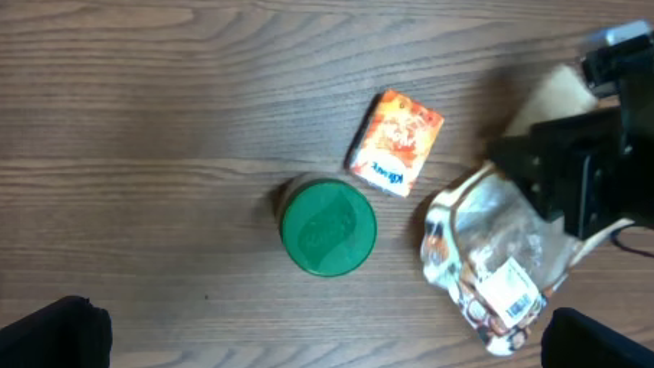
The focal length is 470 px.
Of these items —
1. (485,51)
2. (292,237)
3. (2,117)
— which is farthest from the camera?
(485,51)

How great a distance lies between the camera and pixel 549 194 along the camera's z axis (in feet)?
1.067

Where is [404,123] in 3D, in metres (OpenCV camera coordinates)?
(0.062, -0.049, 0.374)

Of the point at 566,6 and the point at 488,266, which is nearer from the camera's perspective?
the point at 488,266

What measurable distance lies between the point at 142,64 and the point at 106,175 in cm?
9.5

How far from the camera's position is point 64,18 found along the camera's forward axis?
0.361 m

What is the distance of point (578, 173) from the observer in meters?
0.295

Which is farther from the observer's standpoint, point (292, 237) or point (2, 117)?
point (2, 117)

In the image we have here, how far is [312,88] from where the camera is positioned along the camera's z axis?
393mm

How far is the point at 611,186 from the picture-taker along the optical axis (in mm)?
303

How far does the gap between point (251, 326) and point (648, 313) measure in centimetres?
37.8

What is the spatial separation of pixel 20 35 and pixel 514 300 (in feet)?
1.476

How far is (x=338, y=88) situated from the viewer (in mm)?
395

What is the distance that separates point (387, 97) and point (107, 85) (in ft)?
0.740

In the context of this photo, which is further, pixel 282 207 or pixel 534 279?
pixel 534 279

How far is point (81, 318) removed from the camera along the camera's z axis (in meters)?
0.094

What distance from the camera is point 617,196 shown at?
11.84 inches

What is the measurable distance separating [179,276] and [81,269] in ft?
0.257

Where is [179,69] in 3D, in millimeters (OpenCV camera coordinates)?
(-120, -93, 377)

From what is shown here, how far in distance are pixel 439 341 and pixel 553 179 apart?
0.622ft

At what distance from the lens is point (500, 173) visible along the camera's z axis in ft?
1.306

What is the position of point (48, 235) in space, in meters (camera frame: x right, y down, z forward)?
(-0.225, 0.042, 0.376)

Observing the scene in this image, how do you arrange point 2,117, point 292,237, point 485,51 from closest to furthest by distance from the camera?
point 292,237 → point 2,117 → point 485,51
